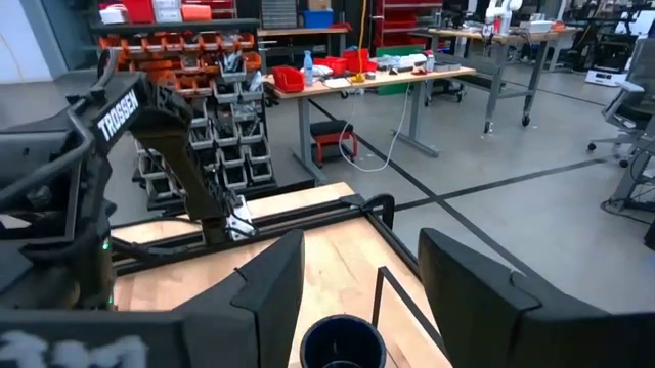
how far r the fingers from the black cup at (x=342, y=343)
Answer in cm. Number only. 38.9
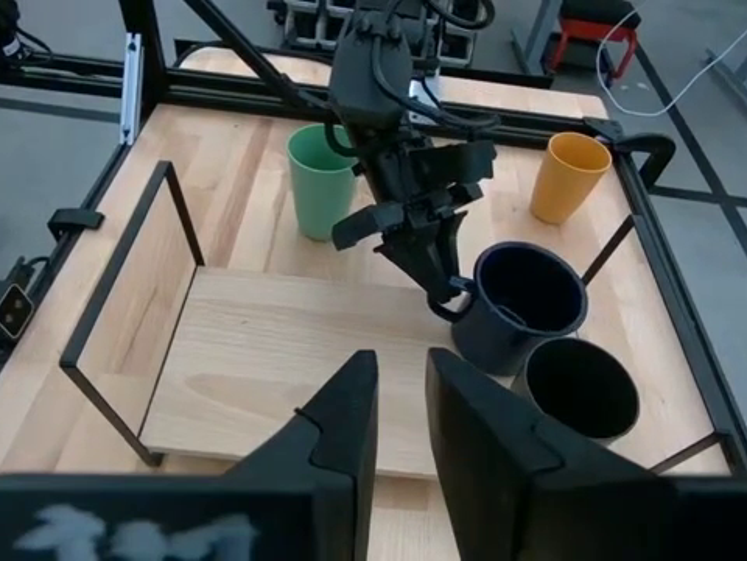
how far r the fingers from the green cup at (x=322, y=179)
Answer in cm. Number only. 44.8
